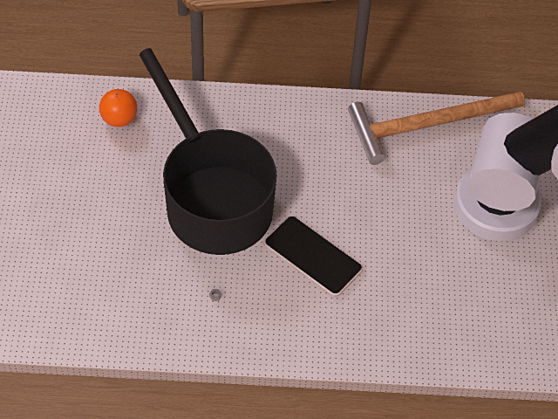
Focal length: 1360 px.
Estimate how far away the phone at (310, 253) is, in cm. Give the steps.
Real span ≈ 14.7 cm
Edges: (276, 228), (351, 283)
Span in the image = √((351 − 276)² + (283 − 228)²) = 93 px
Distance = focal length × real span ÷ span in the image = 1360 × 14.7 ÷ 93 = 215.0 cm
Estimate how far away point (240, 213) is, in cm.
211.2
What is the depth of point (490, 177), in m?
1.993
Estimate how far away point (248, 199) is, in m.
2.127
